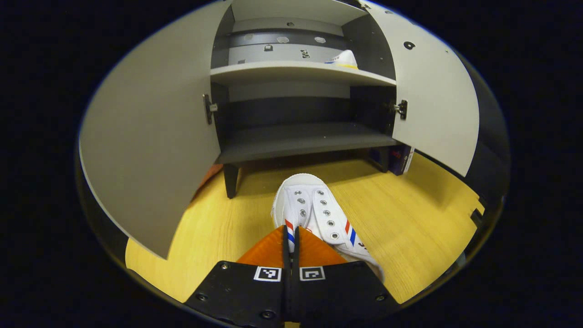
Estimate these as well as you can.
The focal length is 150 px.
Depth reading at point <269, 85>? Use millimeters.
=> About 412 millimetres.
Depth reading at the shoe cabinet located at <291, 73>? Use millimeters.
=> About 267 millimetres.
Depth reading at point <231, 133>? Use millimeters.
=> About 415 millimetres.
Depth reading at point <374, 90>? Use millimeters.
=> About 343 millimetres.
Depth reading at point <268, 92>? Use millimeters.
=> About 428 millimetres.
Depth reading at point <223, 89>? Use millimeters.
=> About 325 millimetres.
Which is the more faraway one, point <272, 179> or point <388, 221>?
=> Point <272, 179>.
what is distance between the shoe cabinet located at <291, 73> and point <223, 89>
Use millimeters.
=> About 200 millimetres.
